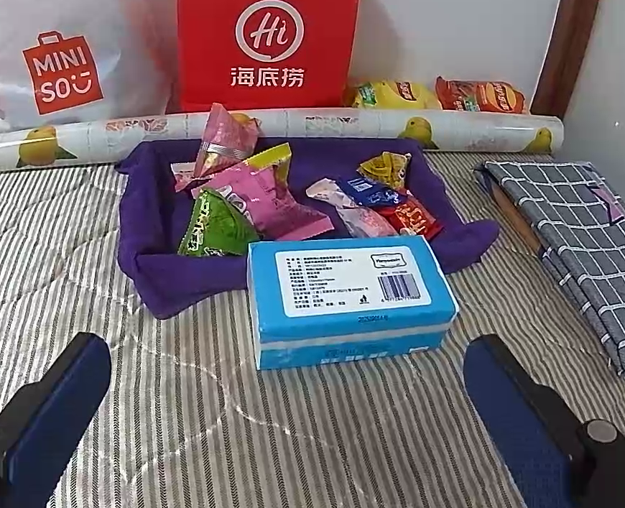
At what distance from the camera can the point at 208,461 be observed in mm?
278

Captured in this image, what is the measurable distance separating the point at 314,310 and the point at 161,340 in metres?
0.131

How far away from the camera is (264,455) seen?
287 millimetres

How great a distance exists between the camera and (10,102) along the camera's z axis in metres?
0.437

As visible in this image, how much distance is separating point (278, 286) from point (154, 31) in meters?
0.394

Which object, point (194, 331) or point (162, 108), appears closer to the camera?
point (194, 331)

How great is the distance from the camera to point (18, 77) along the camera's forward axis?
1.390ft

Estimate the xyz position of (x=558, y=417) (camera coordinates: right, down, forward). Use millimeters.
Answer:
(49, 33, 74)

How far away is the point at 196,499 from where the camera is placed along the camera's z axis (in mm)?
256

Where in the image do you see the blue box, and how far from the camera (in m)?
[349, 301], 0.324 m

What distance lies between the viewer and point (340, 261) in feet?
1.157

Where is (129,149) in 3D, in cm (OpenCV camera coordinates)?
(-21.9, -12.4, 48.8)

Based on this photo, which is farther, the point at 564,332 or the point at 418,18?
the point at 418,18

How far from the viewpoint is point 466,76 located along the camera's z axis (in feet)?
2.401

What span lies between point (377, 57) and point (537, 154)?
31.6 cm

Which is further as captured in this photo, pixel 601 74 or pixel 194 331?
pixel 601 74

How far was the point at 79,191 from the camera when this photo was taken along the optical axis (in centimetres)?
46.6

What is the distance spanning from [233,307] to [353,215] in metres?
0.156
